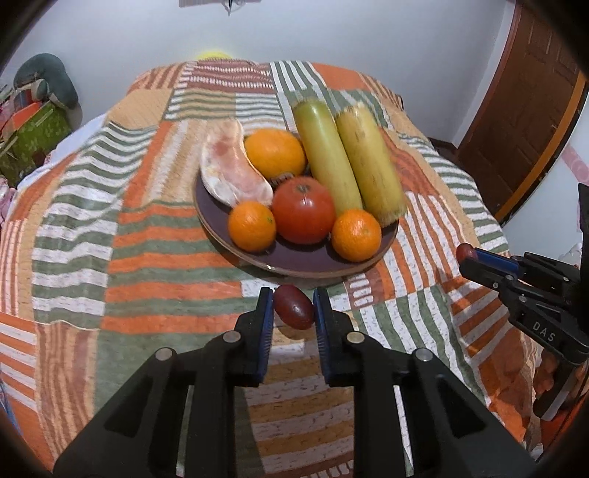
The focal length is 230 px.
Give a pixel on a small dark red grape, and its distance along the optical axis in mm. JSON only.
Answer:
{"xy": [293, 306], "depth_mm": 115}

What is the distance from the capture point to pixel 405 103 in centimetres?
131.0

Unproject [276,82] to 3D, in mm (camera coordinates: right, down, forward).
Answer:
(-42, -333, 403)

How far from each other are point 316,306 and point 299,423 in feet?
0.257

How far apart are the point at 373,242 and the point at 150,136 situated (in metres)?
0.305

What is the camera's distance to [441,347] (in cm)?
14.7

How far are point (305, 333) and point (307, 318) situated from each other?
3.6cm

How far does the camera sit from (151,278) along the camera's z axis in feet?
0.464

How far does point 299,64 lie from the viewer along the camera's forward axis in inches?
17.58

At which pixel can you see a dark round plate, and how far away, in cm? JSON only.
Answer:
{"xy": [295, 259], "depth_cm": 16.0}

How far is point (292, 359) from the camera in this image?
128mm

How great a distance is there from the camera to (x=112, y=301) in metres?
0.125

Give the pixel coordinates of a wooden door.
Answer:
[522,110]

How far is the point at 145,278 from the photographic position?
0.459 ft

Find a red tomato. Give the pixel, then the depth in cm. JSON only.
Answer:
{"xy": [303, 209], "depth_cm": 14.9}

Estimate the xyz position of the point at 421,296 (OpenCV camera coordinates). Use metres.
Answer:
(0.111, 0.053, 0.173)

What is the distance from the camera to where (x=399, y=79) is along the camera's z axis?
3.727ft

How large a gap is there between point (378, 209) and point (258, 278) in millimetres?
108

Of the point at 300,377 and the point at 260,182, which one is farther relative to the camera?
the point at 260,182

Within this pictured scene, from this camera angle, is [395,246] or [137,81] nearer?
[395,246]

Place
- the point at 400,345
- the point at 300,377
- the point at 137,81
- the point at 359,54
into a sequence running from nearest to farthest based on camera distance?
1. the point at 300,377
2. the point at 400,345
3. the point at 137,81
4. the point at 359,54
